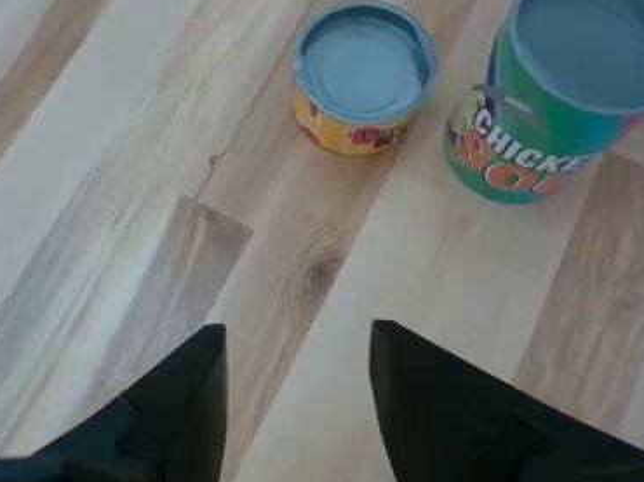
In the end effector's frame, what's the up/down move from the current aim to the taller green can at (x=571, y=79)?
Options: down by 4.5 centimetres | up by 4.5 centimetres
up by 4.5 centimetres
How far would the fingers have to move in a straight line to touch the small yellow can at (x=366, y=77)?
Options: 26.8 centimetres | 18.2 centimetres
18.2 centimetres
By how much, and which way, is the taller green can at (x=571, y=79) off to the side of the gripper?
Options: left by 10.4 centimetres | right by 10.4 centimetres
right by 10.4 centimetres
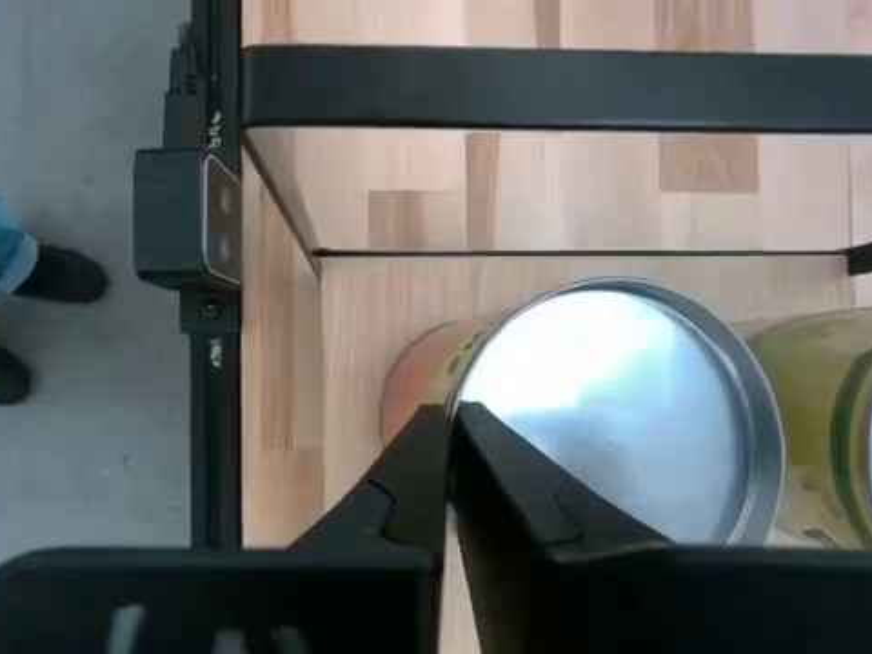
How far would the fingers have to move in a straight line to touch the silvery-topped can at (x=614, y=409)?
Options: 3.8 centimetres | 1.8 centimetres
3.8 centimetres
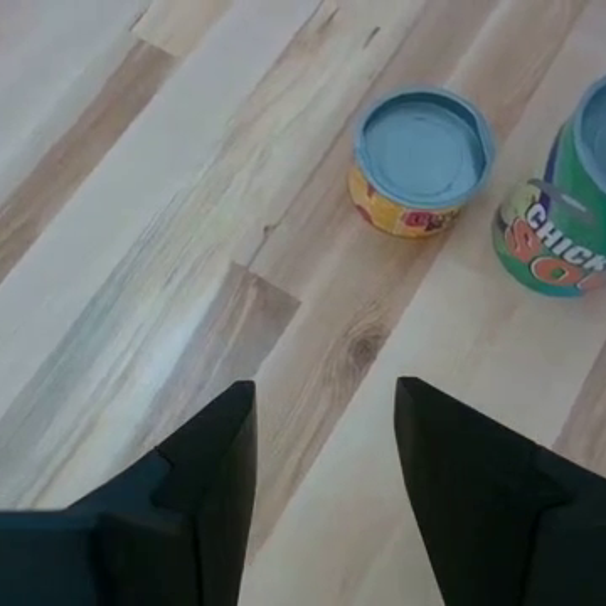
How far would the fingers have to move in a straight line to touch the table cans at (x=421, y=160)?
Options: 34.0 centimetres | 64.2 centimetres | 18.0 centimetres
18.0 centimetres
